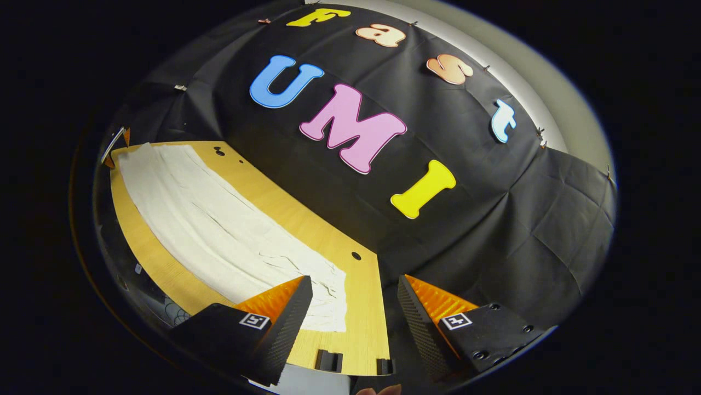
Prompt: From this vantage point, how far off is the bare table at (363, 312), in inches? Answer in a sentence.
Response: I'd estimate 17.9 in.

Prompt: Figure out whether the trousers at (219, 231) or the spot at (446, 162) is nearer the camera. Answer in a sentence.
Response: The trousers at (219, 231) are closest.

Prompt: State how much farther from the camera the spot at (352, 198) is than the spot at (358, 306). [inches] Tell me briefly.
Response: Around 11.7 in, I think.

